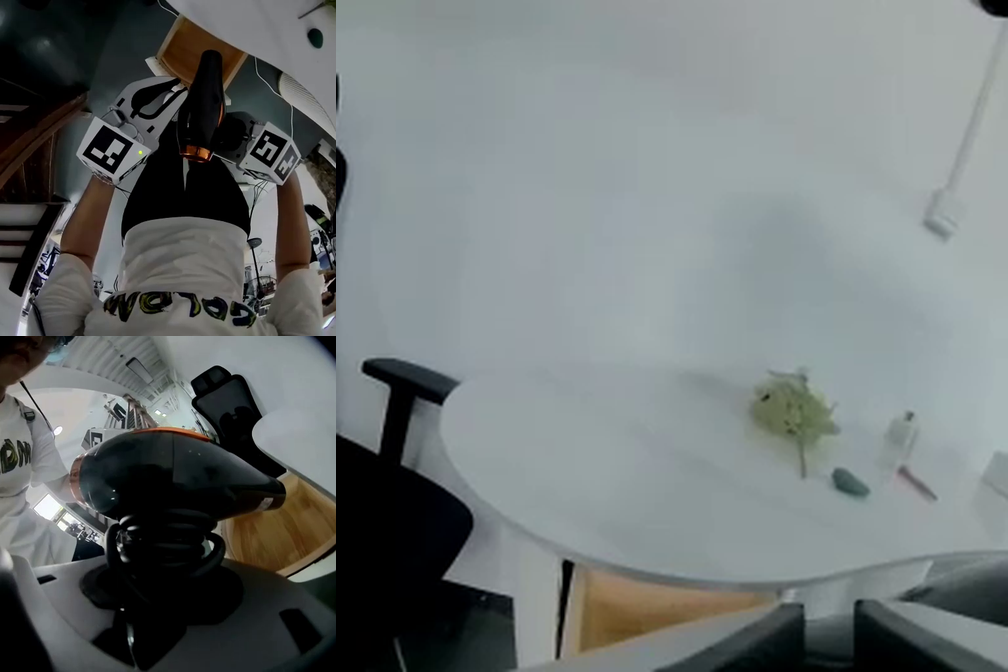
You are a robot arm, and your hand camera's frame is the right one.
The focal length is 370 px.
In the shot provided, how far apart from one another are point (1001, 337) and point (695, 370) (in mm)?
828

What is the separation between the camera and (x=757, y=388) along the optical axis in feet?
2.128

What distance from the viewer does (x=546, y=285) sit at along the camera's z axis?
30.71 inches

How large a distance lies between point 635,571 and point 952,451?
97.5cm

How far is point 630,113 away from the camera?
0.758 meters

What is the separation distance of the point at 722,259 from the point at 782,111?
0.342m

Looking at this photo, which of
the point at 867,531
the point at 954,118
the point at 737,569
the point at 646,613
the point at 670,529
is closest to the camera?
the point at 737,569

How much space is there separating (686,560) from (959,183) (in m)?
1.011

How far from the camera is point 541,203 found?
0.772 metres

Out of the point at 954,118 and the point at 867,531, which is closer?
the point at 867,531

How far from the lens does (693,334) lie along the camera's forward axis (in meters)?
0.775

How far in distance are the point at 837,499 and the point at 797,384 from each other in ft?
0.878

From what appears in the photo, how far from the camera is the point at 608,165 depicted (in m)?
0.765

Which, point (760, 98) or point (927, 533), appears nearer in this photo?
point (927, 533)

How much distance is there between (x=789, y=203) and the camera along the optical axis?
75.9 cm

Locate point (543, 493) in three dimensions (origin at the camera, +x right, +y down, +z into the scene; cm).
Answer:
(-9.8, 10.8, 27.1)

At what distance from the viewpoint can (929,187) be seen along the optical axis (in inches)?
29.44

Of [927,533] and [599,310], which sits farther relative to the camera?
[599,310]

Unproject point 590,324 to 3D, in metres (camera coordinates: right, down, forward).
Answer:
(-0.154, -0.023, 0.777)

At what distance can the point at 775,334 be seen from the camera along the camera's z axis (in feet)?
2.530

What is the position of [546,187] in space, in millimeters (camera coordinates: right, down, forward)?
(-248, -282, 771)

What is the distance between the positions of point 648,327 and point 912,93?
810 millimetres

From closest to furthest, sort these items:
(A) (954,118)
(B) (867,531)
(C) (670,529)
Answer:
(C) (670,529) → (B) (867,531) → (A) (954,118)
